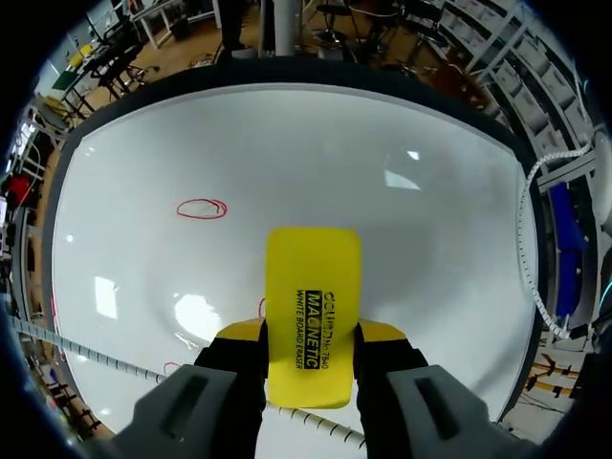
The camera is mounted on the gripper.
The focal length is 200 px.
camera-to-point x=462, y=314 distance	15.5 cm
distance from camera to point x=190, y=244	15.0 cm
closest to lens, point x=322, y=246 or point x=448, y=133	Point x=322, y=246
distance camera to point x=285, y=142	17.0 cm
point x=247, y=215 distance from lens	15.7 cm
